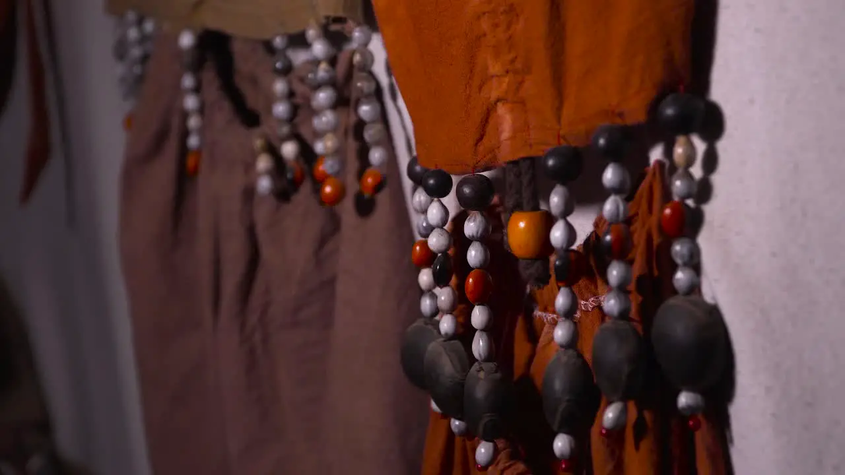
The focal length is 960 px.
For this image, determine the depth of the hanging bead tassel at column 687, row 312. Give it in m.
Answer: That's 0.479 m.
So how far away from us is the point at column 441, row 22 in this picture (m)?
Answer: Looks like 0.511 m.
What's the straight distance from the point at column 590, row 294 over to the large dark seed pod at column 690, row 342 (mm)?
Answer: About 72 mm, straight-line.
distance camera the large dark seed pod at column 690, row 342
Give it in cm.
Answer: 47.4 cm from the camera.
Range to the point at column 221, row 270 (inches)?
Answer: Close to 28.1 in.
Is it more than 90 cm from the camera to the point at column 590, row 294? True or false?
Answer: false
